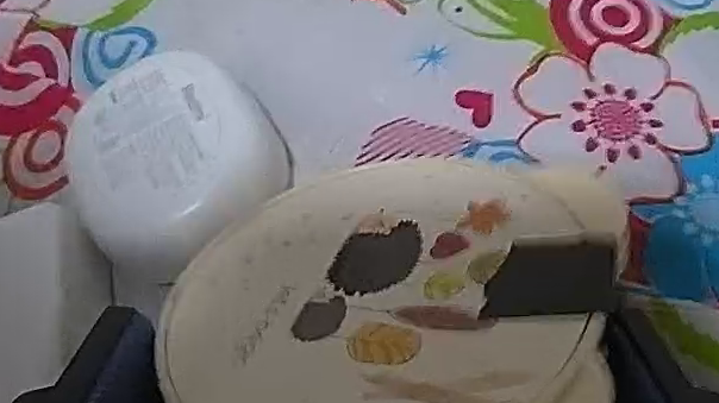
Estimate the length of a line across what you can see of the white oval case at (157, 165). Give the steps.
Real size: about 4.4 cm
Edges: (83, 225), (249, 92)
Size in pixels = sqrt((249 - 83)^2 + (225 - 92)^2) = 213 px
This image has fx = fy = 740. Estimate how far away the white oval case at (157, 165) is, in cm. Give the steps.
Depth = focal length * real size / size in pixels = 740 * 4.4 / 213 = 15.3 cm
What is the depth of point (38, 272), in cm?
12.8
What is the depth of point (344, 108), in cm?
16.6
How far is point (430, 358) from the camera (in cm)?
9.8
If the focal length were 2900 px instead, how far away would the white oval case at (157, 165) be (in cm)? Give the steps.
Depth = focal length * real size / size in pixels = 2900 * 4.4 / 213 = 59.9 cm
